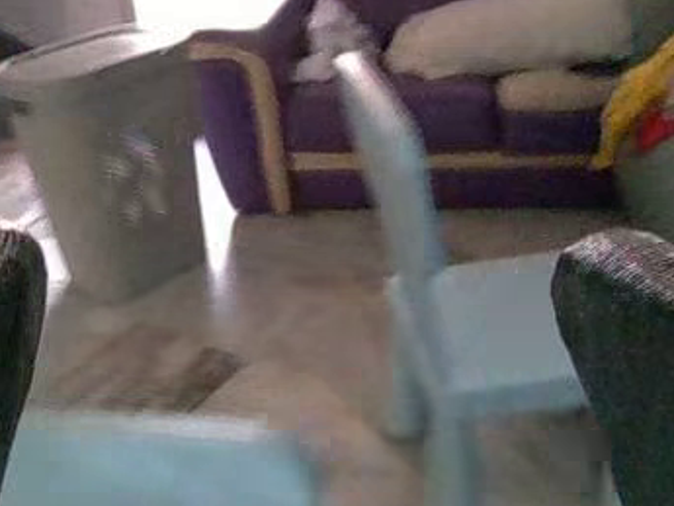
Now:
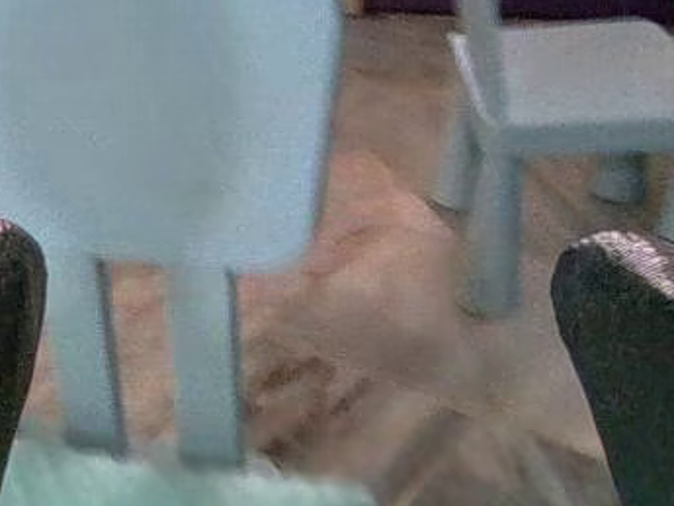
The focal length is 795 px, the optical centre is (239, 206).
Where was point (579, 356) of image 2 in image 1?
on the gripper
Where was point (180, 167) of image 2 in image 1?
out of view
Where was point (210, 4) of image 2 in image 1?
[192, 483]
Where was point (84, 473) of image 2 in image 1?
out of view
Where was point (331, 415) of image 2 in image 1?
out of view
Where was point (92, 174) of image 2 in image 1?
out of view
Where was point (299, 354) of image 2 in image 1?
out of view
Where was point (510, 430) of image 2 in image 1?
out of view
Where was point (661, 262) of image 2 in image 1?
on the gripper
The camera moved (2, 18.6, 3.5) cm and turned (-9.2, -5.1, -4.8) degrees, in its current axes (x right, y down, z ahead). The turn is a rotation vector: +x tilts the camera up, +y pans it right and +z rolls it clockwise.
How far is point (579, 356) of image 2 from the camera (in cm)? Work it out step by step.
Same point in image 1: it moves with the camera, so can't triangulate
Depth ~ 10.2 cm
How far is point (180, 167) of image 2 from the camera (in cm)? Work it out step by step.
Same point in image 1: out of view, so can't triangulate
Depth ~ 45.6 cm
